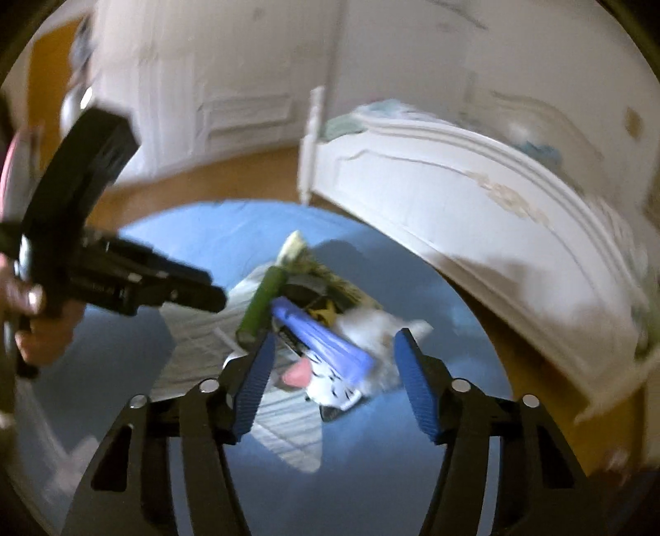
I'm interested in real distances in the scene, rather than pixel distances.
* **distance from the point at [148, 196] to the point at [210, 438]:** 75 inches
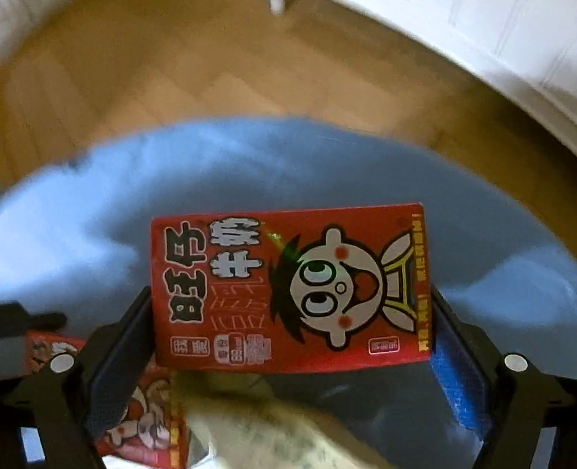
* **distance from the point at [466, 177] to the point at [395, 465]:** 6 inches
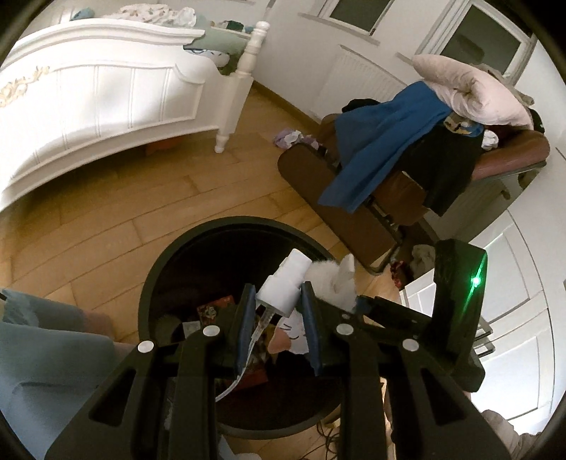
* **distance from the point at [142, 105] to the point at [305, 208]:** 34 inches
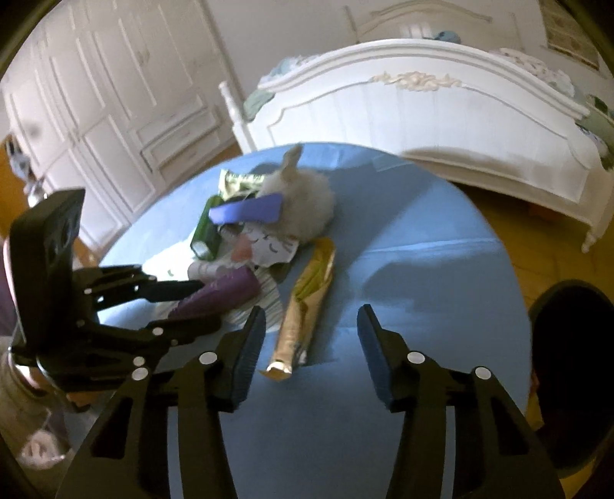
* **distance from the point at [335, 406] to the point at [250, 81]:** 116 inches
